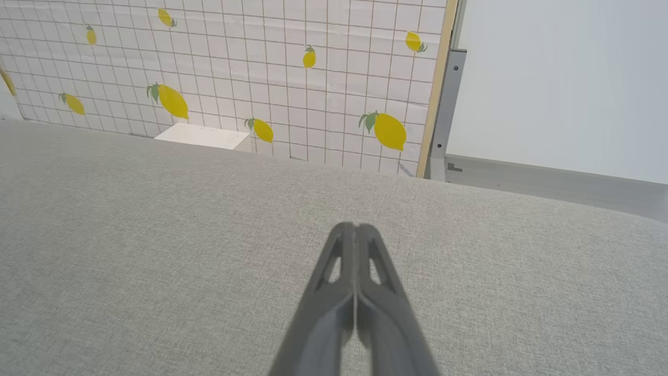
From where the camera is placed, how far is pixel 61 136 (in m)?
0.514

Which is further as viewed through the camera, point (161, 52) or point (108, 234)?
point (161, 52)

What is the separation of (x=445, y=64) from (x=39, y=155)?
2.436ft

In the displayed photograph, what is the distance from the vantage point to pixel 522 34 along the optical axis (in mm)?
874

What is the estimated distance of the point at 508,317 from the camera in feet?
0.891

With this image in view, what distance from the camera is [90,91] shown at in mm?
1094

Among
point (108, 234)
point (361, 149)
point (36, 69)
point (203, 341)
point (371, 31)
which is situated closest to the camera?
point (203, 341)

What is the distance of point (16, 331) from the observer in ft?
0.826

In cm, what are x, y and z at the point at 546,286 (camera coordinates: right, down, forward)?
(17.2, 7.9, 30.1)

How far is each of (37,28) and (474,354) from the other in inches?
50.88

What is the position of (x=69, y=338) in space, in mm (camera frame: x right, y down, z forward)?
(-173, 99, 249)

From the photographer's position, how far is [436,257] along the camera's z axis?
12.74 inches

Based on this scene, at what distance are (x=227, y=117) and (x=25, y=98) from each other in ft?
2.233

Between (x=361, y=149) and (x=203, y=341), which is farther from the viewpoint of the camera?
(x=361, y=149)

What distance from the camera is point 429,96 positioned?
859 mm

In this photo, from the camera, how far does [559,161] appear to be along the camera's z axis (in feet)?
3.299

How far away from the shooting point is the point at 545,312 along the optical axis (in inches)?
10.92

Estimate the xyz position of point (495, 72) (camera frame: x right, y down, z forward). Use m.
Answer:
(0.398, -0.282, 0.930)

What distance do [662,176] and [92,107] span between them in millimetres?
1571

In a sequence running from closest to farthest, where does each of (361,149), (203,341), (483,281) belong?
(203,341), (483,281), (361,149)

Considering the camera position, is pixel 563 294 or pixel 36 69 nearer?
pixel 563 294

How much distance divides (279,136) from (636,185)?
0.952 meters

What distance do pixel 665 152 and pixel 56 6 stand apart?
5.173ft
